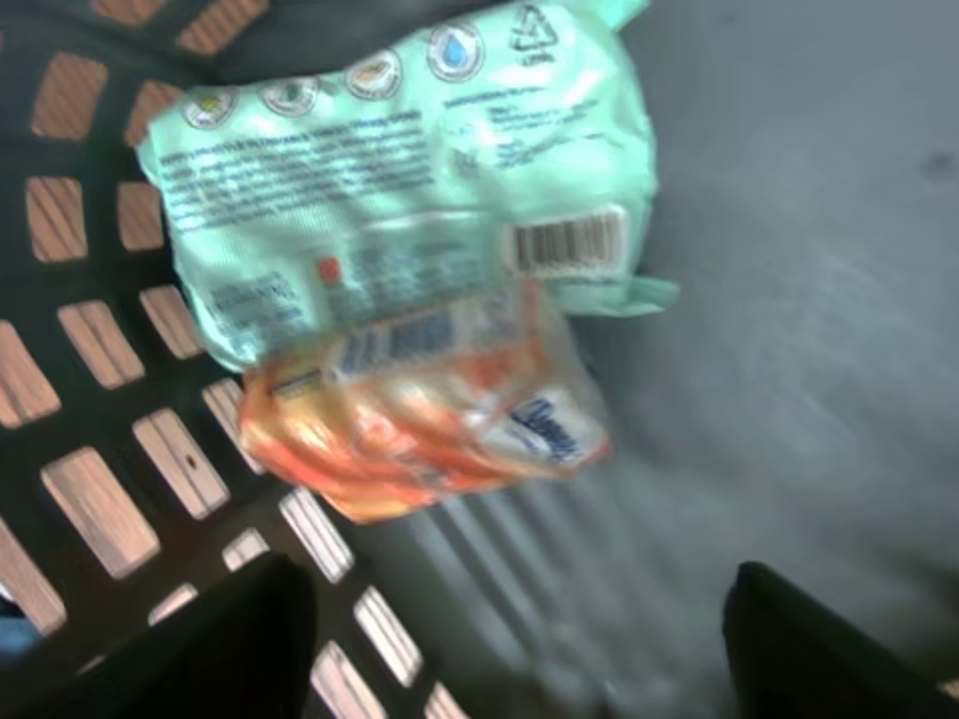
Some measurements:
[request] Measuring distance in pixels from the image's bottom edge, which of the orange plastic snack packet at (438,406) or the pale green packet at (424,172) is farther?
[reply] The pale green packet.
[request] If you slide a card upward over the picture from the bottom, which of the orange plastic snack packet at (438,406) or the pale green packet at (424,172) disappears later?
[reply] The pale green packet.
